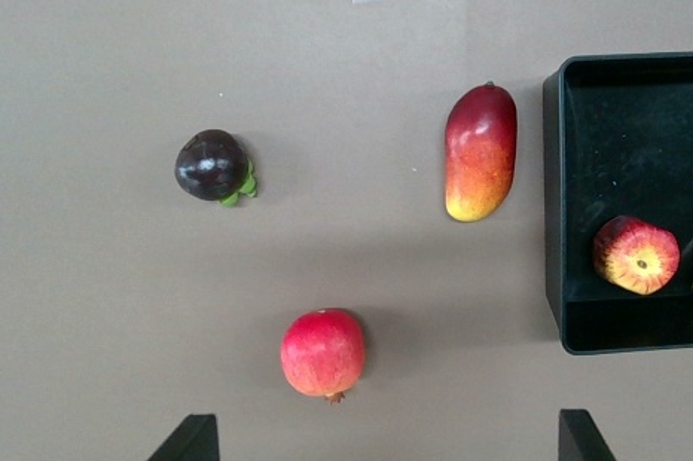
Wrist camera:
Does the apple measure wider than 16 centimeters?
Nope
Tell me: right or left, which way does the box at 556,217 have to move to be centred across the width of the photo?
left
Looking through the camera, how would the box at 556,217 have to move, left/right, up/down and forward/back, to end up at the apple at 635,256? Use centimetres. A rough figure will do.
7 to the right; 3 down; 3 forward
